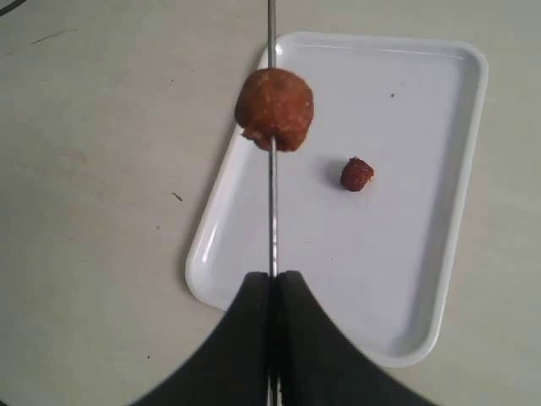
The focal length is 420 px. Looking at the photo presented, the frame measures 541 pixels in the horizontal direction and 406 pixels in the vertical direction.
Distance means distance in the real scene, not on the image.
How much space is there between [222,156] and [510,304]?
24.7 centimetres

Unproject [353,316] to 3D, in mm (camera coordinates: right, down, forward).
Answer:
(59, 92, 294)

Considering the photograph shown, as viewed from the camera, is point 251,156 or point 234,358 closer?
point 234,358

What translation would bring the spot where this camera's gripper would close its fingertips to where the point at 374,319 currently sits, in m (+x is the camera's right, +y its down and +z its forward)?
(0.071, 0.058, 0.170)

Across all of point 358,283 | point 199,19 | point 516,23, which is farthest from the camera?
point 199,19

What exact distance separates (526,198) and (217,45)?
310mm

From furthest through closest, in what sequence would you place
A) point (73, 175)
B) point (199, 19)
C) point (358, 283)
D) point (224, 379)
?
point (199, 19)
point (73, 175)
point (358, 283)
point (224, 379)

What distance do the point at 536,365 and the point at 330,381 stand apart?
0.843 feet

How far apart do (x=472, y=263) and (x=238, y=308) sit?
0.244m

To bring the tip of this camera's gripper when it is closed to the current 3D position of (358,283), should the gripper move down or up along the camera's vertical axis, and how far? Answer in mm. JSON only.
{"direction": "down", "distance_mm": 37}

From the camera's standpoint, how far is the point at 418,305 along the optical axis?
0.285 metres

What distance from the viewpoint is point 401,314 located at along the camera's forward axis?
28.6 centimetres

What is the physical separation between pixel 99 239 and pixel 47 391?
0.413 ft

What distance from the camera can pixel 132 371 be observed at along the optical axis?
0.325 meters

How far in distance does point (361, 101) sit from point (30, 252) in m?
0.333

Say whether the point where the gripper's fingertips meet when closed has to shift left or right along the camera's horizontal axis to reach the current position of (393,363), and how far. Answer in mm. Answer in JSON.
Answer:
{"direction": "right", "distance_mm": 78}

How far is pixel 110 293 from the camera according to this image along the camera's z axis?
355 mm

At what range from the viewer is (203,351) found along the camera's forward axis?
0.254ft

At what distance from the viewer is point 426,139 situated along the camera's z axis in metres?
0.330

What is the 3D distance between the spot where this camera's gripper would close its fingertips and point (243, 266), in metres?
0.214

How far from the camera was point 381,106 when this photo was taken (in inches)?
13.83

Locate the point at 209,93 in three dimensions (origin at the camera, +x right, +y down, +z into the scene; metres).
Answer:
(-0.059, -0.091, 0.409)

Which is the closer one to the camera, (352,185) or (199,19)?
(352,185)

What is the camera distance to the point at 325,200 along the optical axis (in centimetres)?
33.2

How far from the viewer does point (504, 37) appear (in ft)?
1.134

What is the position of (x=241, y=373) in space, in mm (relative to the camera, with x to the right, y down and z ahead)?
(-5, 31, 70)

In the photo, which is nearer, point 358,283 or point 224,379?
point 224,379
